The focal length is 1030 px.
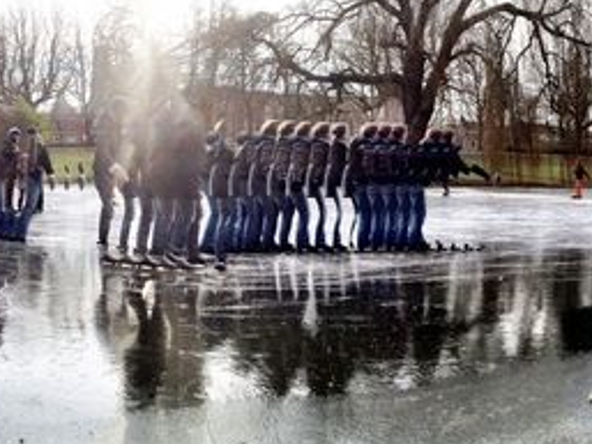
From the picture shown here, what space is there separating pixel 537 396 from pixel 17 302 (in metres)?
5.73

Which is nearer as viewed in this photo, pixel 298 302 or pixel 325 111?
pixel 298 302

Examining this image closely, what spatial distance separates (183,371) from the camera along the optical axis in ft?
24.4

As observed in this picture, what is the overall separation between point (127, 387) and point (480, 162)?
24.0 m

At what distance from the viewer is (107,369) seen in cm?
747

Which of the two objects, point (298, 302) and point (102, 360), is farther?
point (298, 302)

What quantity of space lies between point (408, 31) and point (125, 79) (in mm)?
9899

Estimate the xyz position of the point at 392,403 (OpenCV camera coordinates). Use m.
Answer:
(0.62, 1.16, 6.64)

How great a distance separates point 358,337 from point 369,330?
38cm

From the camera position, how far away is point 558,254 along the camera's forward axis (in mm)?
16810

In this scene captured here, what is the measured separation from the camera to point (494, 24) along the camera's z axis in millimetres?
30666

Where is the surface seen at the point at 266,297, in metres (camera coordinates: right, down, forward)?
(-0.32, 0.81, 11.06)

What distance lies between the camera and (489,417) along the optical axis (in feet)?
20.9

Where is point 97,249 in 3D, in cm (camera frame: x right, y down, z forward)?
(-303, 42, 1591)

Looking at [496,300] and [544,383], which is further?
[496,300]

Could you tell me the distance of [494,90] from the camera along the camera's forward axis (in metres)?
27.6

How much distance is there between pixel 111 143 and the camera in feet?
52.2

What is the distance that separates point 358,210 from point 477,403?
10211mm

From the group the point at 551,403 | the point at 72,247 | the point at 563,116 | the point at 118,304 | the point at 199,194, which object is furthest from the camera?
the point at 563,116

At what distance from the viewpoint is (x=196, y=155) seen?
1322cm

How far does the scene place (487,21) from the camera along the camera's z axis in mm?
30747

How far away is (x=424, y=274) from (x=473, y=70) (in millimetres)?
17596

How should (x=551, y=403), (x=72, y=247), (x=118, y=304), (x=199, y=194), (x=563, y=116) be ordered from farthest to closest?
(x=563, y=116), (x=72, y=247), (x=199, y=194), (x=118, y=304), (x=551, y=403)
